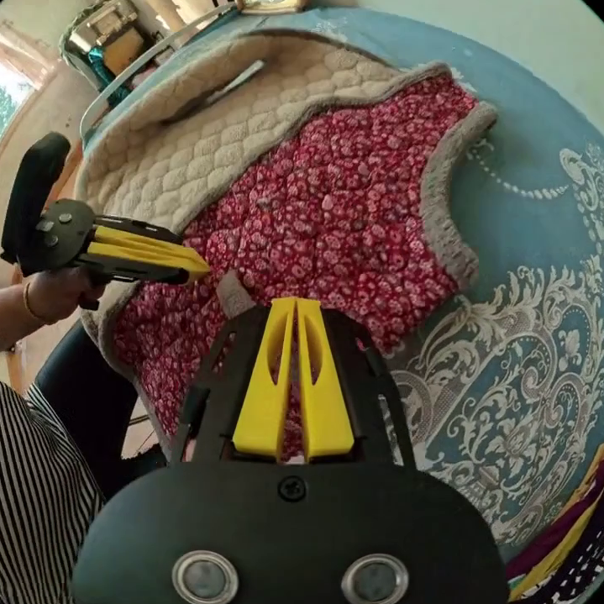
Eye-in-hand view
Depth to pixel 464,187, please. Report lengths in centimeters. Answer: I'd estimate 22.0 cm.
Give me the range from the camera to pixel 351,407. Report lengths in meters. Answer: About 0.068 m from the camera.
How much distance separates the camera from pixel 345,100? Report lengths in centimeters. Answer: 23.7 cm or so.
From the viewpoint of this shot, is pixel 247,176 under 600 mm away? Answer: Yep.
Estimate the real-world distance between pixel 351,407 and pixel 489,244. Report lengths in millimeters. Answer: About 254 mm apart.
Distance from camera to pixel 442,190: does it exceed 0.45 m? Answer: Nope.
